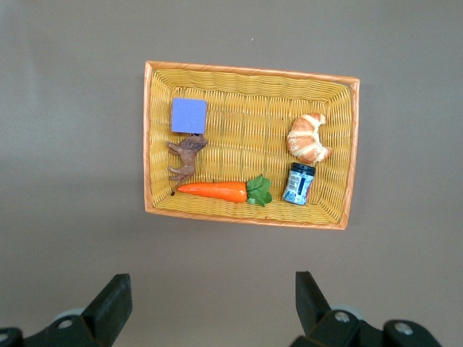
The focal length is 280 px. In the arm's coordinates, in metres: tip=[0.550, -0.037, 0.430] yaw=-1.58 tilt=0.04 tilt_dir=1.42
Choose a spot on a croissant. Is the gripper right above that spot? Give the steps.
Croissant: at (304, 144)
Going straight down, the gripper lands at: (234, 181)
Offset right in the picture ≈ 0.136 m
Offset up in the picture ≈ 0.072 m
Picture right, in the arm's axes = (cos(yaw), sin(yaw)) = (cos(-1.58), sin(-1.58)) = (-0.009, -1.000)
Picture up, in the arm's axes = (-sin(yaw), cos(yaw)) = (1.000, -0.009)
Move = offset right × picture right + offset up × picture up = 0.136 × (-0.009, -1.000) + 0.072 × (1.000, -0.009) = (0.071, -0.137) m
New position = tip + move = (0.550, -0.037) + (0.071, -0.137) = (0.621, -0.174) m
Length of the move = √(0.071² + (-0.137)²) = 0.154 m
Lined up (within 0.02 m)? 0.154 ≥ 0.02, so no
